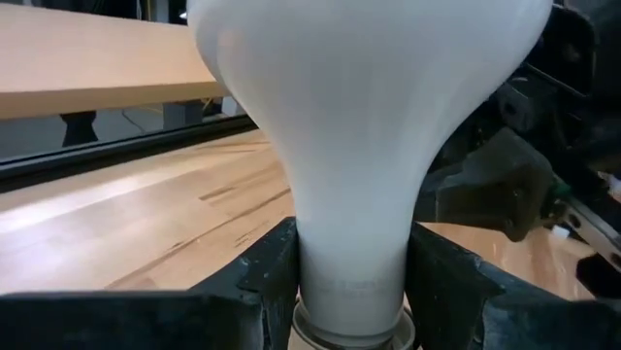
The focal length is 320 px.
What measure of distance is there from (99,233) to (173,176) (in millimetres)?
95

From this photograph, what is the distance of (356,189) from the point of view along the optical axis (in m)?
0.076

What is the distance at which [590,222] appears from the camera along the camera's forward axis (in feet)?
0.440

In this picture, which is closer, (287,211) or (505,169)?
(505,169)

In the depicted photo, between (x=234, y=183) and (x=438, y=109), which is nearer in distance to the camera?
(x=438, y=109)

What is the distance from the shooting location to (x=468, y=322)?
6.1cm

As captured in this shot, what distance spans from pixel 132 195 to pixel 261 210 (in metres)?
0.106

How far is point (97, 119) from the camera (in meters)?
0.342

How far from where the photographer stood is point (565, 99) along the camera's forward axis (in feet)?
0.477

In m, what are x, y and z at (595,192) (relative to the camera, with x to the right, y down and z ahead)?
(0.124, 0.006, 0.137)

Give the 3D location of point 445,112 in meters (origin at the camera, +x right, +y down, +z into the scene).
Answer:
(0.031, -0.015, 0.072)

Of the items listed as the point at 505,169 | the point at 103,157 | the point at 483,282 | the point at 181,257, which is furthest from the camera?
the point at 103,157

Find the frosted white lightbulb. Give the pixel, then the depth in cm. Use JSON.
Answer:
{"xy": [369, 97], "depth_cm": 6.3}

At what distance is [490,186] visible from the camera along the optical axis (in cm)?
15.4

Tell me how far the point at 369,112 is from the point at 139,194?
25.0cm

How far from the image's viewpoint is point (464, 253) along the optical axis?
76 mm

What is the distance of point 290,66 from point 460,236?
0.986 ft

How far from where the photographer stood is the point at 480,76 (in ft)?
0.222
